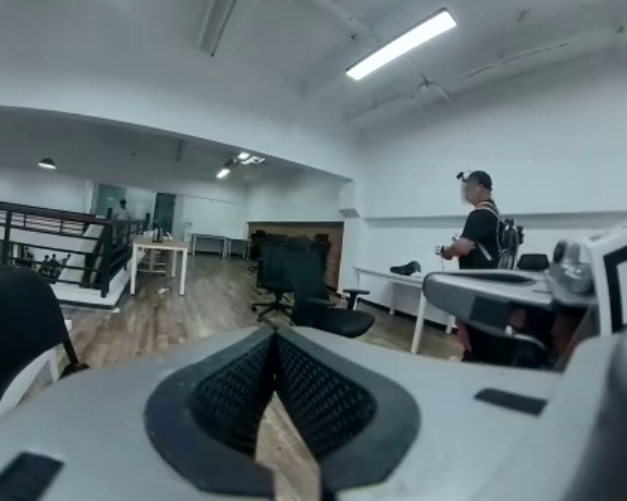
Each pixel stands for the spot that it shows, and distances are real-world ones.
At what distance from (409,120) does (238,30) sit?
113.77 inches

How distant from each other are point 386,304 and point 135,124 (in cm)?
447.7

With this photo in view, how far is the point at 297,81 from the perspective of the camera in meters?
3.048

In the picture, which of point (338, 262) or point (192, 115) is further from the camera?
point (338, 262)

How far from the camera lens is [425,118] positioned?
9.979 feet

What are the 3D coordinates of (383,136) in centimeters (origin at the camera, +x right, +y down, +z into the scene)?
(129.9, -195.1, 366.7)

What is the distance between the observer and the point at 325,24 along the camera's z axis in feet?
6.340

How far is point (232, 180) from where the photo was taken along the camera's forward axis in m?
5.516

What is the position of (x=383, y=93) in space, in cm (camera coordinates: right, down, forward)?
(121.8, -243.5, 307.9)

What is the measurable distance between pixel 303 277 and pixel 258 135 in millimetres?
2168

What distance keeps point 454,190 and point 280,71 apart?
307.6 centimetres

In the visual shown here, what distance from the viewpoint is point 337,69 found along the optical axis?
100.92 inches

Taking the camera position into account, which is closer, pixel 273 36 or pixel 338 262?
pixel 273 36

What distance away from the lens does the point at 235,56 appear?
2.374m

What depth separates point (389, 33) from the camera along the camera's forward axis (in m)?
1.755

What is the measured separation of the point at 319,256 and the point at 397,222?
1.916 m

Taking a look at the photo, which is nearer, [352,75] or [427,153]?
[352,75]

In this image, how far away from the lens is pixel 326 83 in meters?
2.746

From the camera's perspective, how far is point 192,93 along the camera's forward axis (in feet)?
7.281

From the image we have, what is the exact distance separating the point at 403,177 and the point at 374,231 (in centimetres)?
103.1

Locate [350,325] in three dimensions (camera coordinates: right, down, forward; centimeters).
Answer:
(28.8, 56.6, 172.6)
